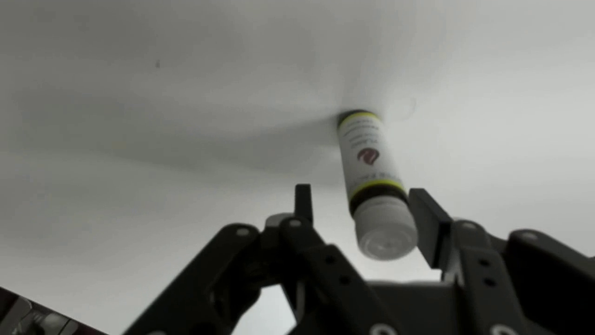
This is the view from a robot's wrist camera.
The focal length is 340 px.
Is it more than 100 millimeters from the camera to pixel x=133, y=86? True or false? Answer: true
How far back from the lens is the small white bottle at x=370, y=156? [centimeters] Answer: 13.8
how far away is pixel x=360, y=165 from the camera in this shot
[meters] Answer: 0.135
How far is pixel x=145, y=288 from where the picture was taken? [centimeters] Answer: 28.3
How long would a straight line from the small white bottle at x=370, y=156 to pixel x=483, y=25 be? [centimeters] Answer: 7.6
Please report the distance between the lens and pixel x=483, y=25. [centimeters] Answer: 14.6
